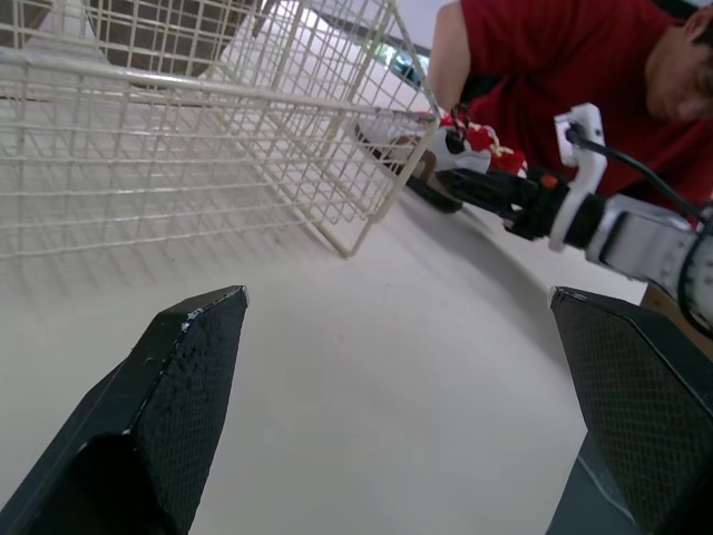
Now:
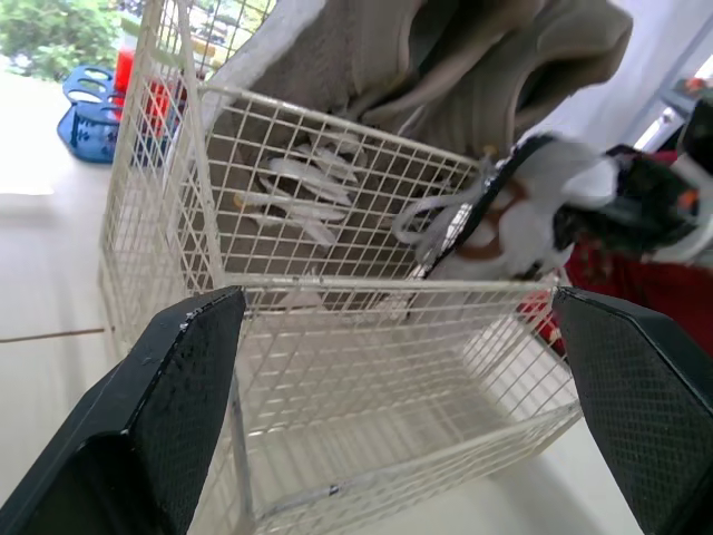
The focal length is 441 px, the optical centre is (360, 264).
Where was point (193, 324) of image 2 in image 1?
on the gripper
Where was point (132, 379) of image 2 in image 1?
on the gripper
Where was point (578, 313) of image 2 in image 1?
on the gripper
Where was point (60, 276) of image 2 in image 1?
out of view
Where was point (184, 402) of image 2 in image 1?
on the gripper
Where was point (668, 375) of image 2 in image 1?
on the gripper
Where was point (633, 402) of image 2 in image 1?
on the gripper
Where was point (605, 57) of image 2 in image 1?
out of view
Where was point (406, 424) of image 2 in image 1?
[226, 200]
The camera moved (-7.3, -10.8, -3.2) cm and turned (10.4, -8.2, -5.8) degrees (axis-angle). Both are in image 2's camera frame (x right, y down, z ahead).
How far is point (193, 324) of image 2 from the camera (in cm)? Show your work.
Match in image 1: it moves with the camera, so can't triangulate
Estimated depth ~ 7.4 cm
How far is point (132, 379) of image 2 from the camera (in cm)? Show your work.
Match in image 1: it moves with the camera, so can't triangulate
Estimated depth ~ 6.2 cm
